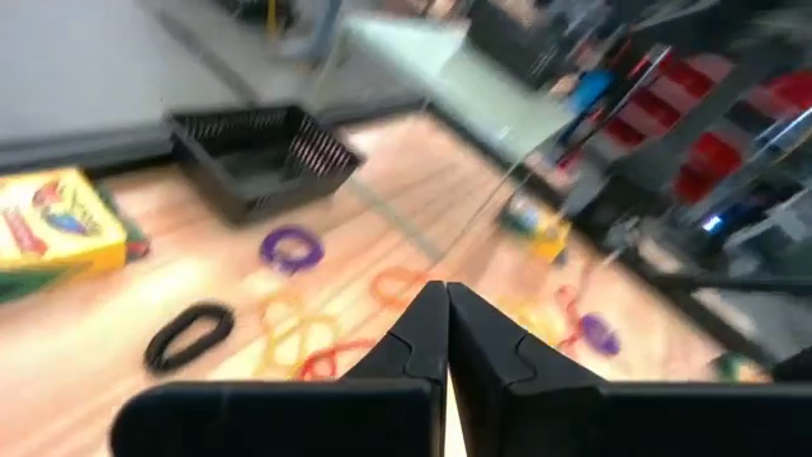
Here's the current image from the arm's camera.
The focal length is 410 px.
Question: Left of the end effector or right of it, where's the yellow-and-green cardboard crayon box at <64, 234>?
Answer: left

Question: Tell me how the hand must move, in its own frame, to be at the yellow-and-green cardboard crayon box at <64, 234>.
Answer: 0.222 m to the left, 0.031 m down and 0.137 m forward

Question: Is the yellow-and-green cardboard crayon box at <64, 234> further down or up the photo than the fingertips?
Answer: up

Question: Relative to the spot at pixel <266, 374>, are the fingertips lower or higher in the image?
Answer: higher

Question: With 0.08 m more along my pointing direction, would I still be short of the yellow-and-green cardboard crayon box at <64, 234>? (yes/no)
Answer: yes

